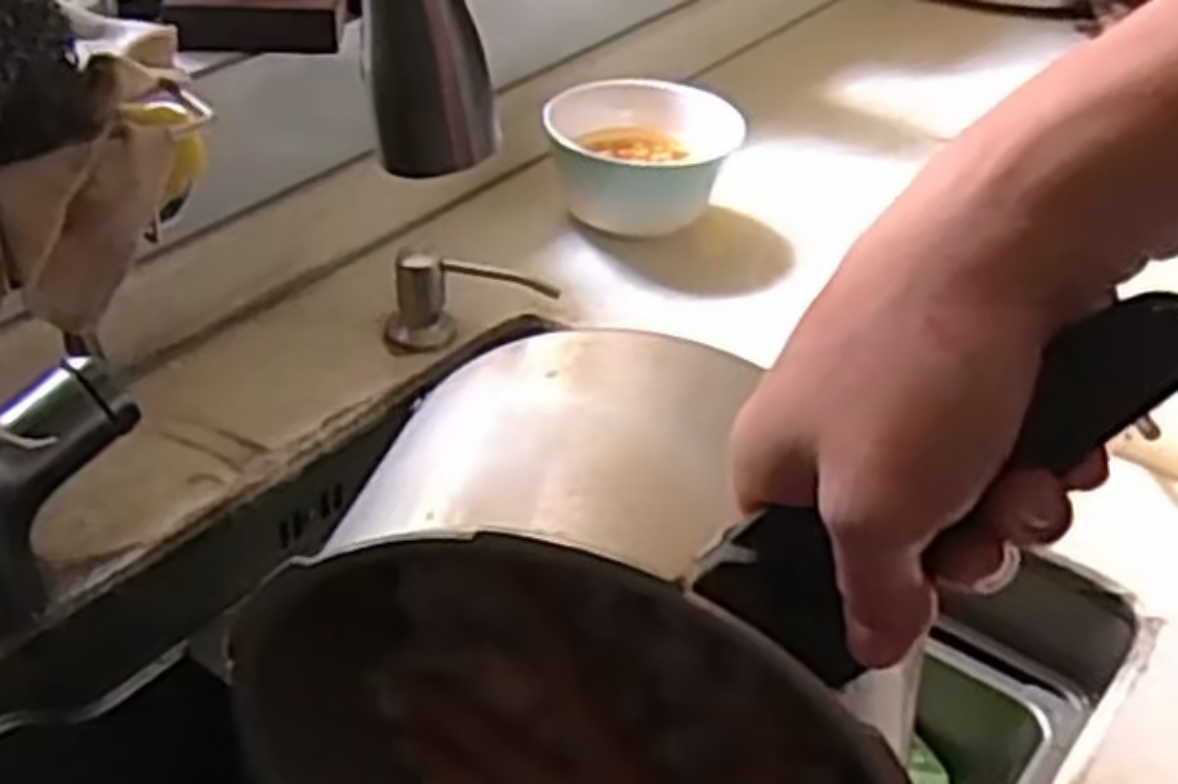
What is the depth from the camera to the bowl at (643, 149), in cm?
82.9
